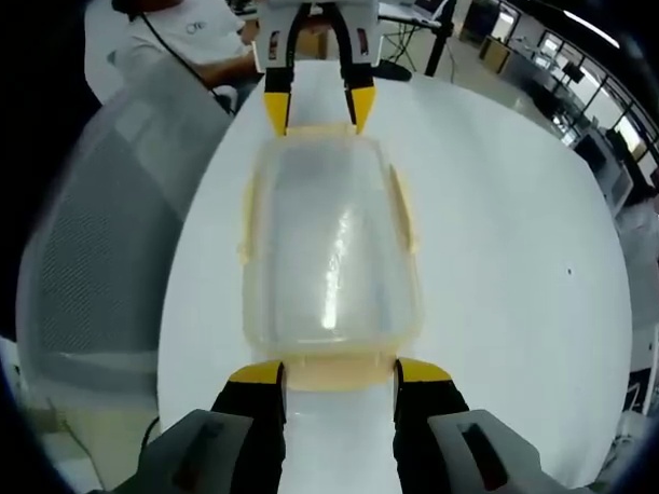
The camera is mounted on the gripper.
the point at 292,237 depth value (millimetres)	200
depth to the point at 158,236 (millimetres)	230
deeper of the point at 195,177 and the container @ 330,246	point at 195,177
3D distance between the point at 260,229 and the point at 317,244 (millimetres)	56
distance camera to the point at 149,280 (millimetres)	213
